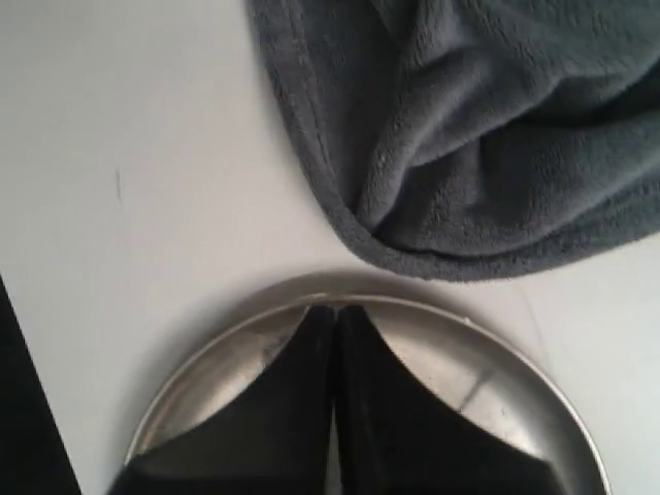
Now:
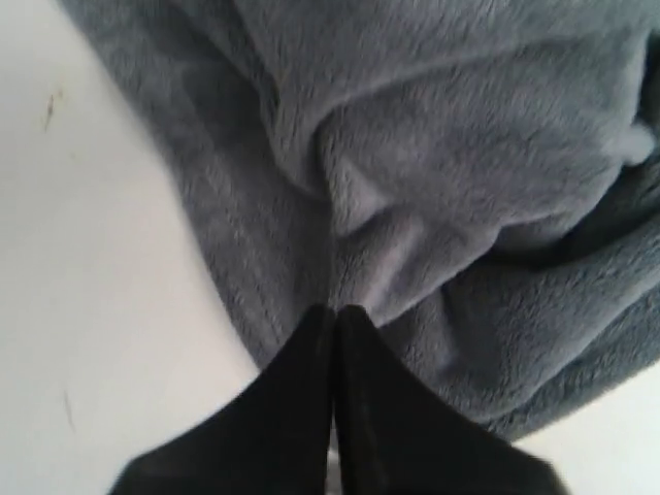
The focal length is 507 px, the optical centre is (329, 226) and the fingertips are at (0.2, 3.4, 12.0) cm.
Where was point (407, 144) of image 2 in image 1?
out of view
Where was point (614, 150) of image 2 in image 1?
out of view
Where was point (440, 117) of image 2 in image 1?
out of view
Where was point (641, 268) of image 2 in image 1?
out of view
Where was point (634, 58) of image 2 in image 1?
out of view
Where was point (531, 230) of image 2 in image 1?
[583, 89]
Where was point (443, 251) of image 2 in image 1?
[502, 96]
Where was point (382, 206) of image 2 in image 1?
[456, 44]
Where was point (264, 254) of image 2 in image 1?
[323, 83]
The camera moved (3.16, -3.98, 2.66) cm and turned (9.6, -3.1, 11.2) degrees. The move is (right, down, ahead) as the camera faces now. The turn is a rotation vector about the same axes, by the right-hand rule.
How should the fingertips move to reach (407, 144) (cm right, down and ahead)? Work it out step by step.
In image 1: out of view, so can't triangulate
Estimated depth ≈ 15.1 cm
Right of the camera = (x - centre x) × depth / focal length = (407 - 329) × 15.1 / 507 = 2.3 cm
Down from the camera = (y - centre y) × depth / focal length = (144 - 226) × 15.1 / 507 = -2.4 cm
Offset = (right, down, depth) - fingertips = (2.3, -2.4, 15.1) - (0.2, 3.4, 12.0) = (2.1, -5.8, 3.1) cm
If I closed now, would that point be between the fingertips? no
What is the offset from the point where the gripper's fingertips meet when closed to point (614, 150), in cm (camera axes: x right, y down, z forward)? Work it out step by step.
In image 1: out of view, so can't triangulate
Estimated depth ≈ 14.3 cm
Right of the camera = (x - centre x) × depth / focal length = (614 - 329) × 14.3 / 507 = 8.0 cm
Down from the camera = (y - centre y) × depth / focal length = (150 - 226) × 14.3 / 507 = -2.1 cm
Offset = (right, down, depth) - fingertips = (8.0, -2.1, 14.3) - (0.2, 3.4, 12.0) = (7.8, -5.5, 2.3) cm
If I closed now, would that point be between the fingertips? no
